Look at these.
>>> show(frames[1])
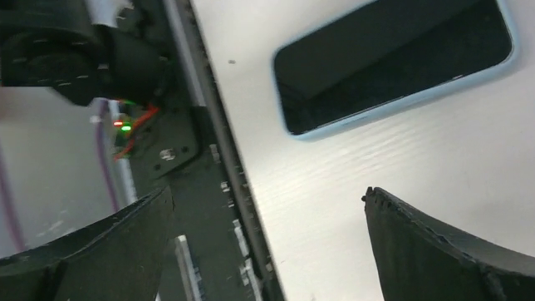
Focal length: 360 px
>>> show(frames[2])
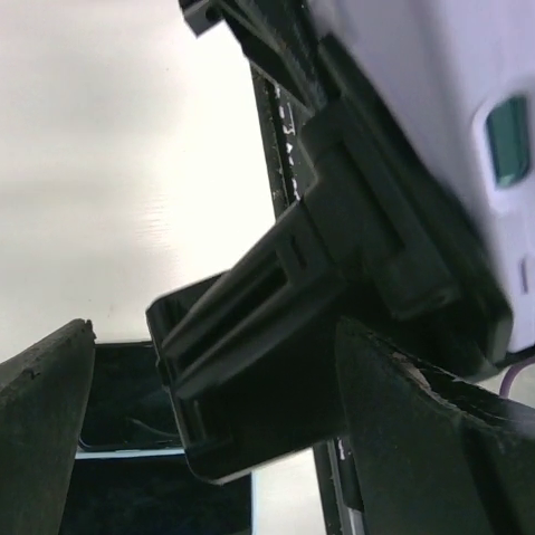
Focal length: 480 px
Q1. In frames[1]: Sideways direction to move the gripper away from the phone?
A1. left

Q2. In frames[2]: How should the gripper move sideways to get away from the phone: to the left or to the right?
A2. right

